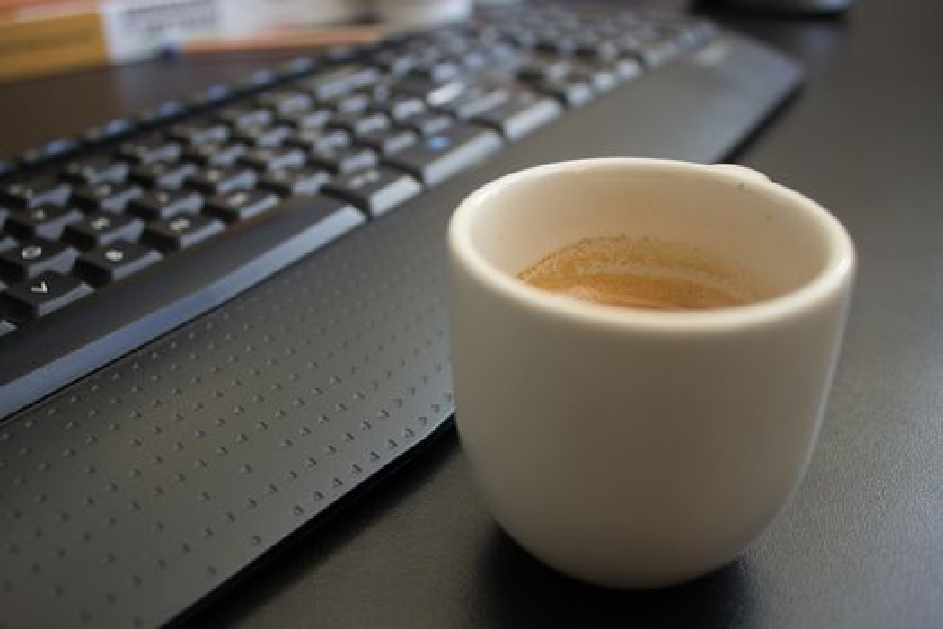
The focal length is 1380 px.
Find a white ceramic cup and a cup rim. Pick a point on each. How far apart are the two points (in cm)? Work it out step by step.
White ceramic cup: pixel (643, 381), depth ~ 21.5 cm
Cup rim: pixel (642, 317), depth ~ 21.2 cm
Gap in the image plane ~ 1.0 cm
Depth gap = 21.5 - 21.2 = 0.3 cm
Straight-line distance = sqrt(gap in the image plane**2 + depth gap**2) = sqrt(1.0**2 + 0.3**2) = 1.0 cm
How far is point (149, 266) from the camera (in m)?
0.306
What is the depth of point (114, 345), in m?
0.282
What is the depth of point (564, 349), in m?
0.216
